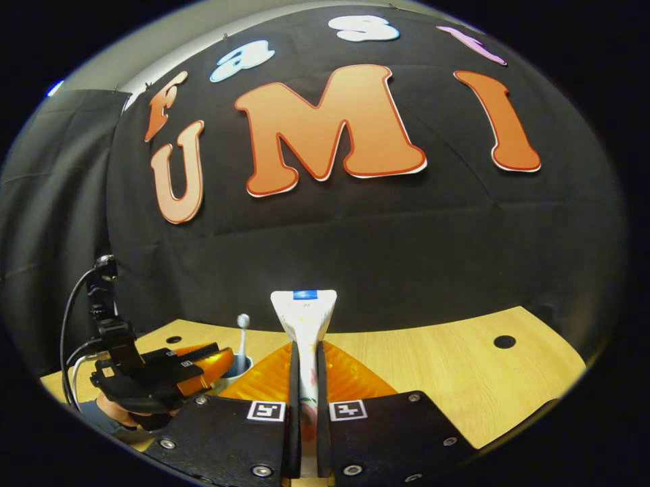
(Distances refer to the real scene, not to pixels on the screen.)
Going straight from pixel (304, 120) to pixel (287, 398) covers 0.455 m.
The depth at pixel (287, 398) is 0.070 m.
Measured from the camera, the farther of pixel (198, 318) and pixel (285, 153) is pixel (198, 318).
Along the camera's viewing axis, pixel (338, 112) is 0.340 m out.
